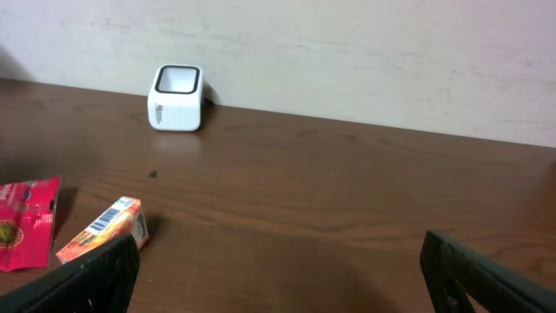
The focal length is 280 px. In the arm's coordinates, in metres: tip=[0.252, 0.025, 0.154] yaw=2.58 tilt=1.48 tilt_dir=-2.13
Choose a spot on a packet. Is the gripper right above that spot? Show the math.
Packet: at (28, 196)
Spot straight below the gripper: below the picture
Gap right in the picture ≈ -0.253 m
Gap up in the picture ≈ 0.164 m
Picture right, in the arm's axes = (cos(yaw), sin(yaw)) = (cos(2.58), sin(2.58)) = (-0.846, 0.533)
Picture up, in the arm's axes = (-sin(yaw), cos(yaw)) = (-0.533, -0.846)
Move = gap right × picture right + gap up × picture up = -0.253 × (-0.846, 0.533) + 0.164 × (-0.533, -0.846) = (0.127, -0.274) m
Goal = tip + move = (0.252, 0.025) + (0.127, -0.274) = (0.379, -0.249) m
Length of the move = √(0.127² + (-0.274)²) = 0.302 m
Lined up (within 0.02 m)? 0.302 ≥ 0.02, so no
